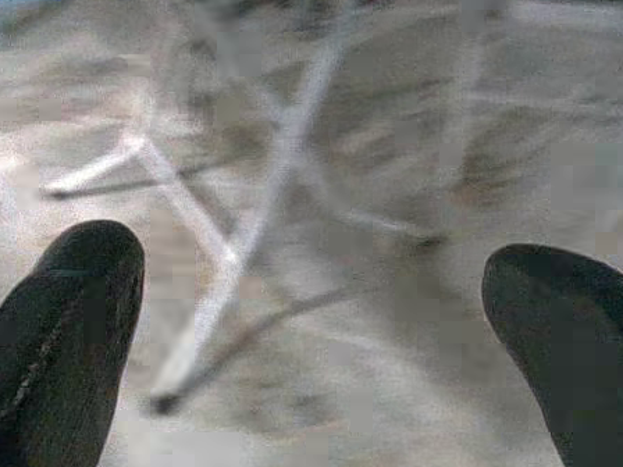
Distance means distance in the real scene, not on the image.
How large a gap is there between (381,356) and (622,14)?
2.227 feet

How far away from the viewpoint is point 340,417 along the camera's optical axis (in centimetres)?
86.7

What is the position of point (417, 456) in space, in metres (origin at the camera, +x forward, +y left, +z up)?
(0.840, -0.156, -0.330)

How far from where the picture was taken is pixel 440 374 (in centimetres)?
91.9

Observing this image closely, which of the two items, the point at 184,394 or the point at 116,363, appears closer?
the point at 116,363

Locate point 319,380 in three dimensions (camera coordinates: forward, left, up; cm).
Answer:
(90.1, -1.1, -23.4)

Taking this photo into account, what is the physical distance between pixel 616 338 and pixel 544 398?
0.072 ft

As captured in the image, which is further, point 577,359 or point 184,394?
point 184,394

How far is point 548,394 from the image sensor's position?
86 millimetres

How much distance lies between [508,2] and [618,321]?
1.01 metres

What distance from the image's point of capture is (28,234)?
3.546ft

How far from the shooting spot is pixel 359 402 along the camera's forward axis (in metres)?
0.88

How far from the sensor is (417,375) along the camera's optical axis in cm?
91.5

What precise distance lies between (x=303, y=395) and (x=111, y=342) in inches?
32.90

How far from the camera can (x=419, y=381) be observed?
2.979 ft

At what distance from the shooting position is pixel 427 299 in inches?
39.90

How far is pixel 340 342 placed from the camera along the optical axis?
0.95 m

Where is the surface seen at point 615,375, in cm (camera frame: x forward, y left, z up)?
(7.0, -3.7, -1.7)

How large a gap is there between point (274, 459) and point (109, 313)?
814mm

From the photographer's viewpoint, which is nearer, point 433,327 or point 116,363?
point 116,363

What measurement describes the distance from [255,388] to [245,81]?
474 mm
